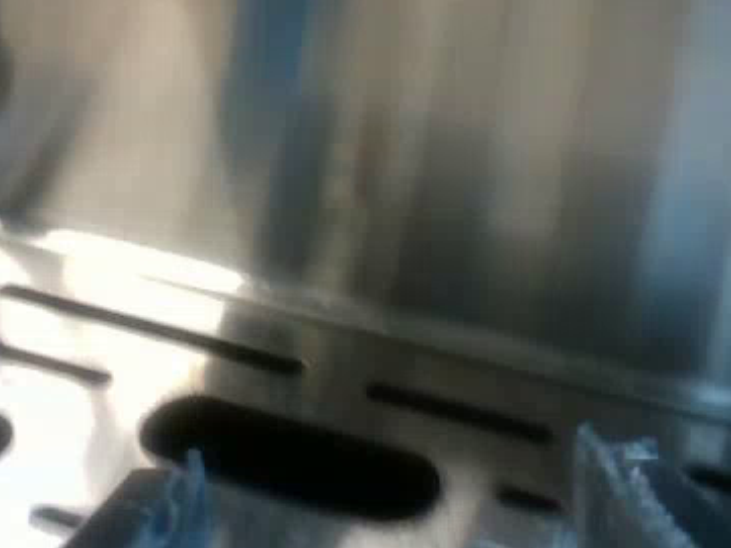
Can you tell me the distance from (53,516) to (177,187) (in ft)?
0.229

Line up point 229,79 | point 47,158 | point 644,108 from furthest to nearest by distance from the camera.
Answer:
1. point 47,158
2. point 229,79
3. point 644,108

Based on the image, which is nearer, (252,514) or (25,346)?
(252,514)

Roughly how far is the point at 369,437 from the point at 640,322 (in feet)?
0.176

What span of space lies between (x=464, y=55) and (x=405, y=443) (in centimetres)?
6.9

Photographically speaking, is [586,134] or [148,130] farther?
[148,130]

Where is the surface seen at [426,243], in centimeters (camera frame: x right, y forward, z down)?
(1.1, 23.1, -0.6)

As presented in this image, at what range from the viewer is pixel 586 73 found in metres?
0.201

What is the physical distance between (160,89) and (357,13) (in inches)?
1.74

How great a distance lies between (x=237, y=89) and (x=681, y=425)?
101 mm

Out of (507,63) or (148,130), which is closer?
(507,63)

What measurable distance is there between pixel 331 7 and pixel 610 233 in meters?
0.062

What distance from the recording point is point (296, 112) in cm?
22.4

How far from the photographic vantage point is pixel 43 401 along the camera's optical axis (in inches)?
9.00

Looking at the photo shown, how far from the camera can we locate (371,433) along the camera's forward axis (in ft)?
0.731

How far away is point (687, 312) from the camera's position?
0.220m

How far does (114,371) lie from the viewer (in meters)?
0.235

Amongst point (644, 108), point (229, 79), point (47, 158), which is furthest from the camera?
point (47, 158)

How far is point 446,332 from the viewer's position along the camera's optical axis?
0.788ft

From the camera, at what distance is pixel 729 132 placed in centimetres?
19.8

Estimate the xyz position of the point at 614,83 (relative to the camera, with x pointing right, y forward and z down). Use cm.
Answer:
(4.0, 20.0, -3.1)

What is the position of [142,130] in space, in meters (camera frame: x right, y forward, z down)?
(-0.043, 0.238, -0.028)

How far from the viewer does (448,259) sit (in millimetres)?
232
